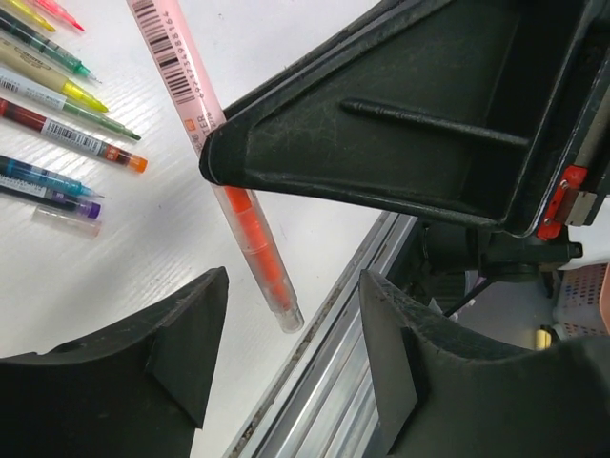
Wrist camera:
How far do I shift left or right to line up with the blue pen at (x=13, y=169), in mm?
left: 149
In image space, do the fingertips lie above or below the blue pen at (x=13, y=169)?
below
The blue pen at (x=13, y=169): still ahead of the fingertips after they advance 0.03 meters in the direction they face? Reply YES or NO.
YES
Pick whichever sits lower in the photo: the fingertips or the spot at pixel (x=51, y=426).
the spot at pixel (x=51, y=426)
